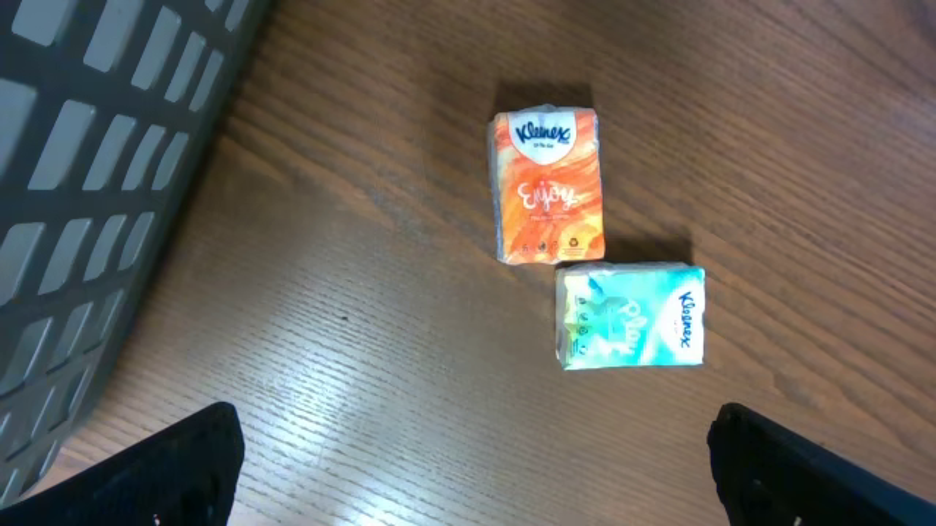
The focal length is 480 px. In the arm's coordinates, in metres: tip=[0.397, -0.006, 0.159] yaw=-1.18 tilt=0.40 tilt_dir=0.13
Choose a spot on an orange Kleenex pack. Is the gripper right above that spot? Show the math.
Orange Kleenex pack: pixel (544, 136)
Going straight down, the gripper lands at: (437, 305)
Gap right in the image ≈ 0.051 m
Gap up in the image ≈ 0.086 m
Image right, in the arm's axes = (cos(yaw), sin(yaw)) = (cos(-1.18), sin(-1.18)) = (0.381, -0.925)
Image up, in the arm's axes = (-sin(yaw), cos(yaw)) = (0.925, 0.381)
Move = gap right · image right + gap up · image up = 0.051 · (0.381, -0.925) + 0.086 · (0.925, 0.381) = (0.099, -0.014) m
Target = tip + move = (0.397, -0.006) + (0.099, -0.014) = (0.496, -0.020) m
Distance to move = √(0.099² + (-0.014)²) = 0.100 m
Lined up (within 0.02 m)? 0.100 ≥ 0.02, so no
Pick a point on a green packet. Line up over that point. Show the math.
Green packet: pixel (629, 306)
Going straight down, the gripper lands at: (437, 305)
Gap right in the image ≈ 0.095 m
Gap up in the image ≈ 0.004 m
Image right, in the arm's axes = (cos(yaw), sin(yaw)) = (cos(-1.18), sin(-1.18)) = (0.381, -0.925)
Image up, in the arm's axes = (-sin(yaw), cos(yaw)) = (0.925, 0.381)
Move = gap right · image right + gap up · image up = 0.095 · (0.381, -0.925) + 0.004 · (0.925, 0.381) = (0.040, -0.086) m
Target = tip + move = (0.397, -0.006) + (0.040, -0.086) = (0.437, -0.092) m
Distance to move = √(0.040² + (-0.086)²) = 0.095 m
Lined up before the move (within 0.02 m)? 0.095 ≥ 0.02, so no
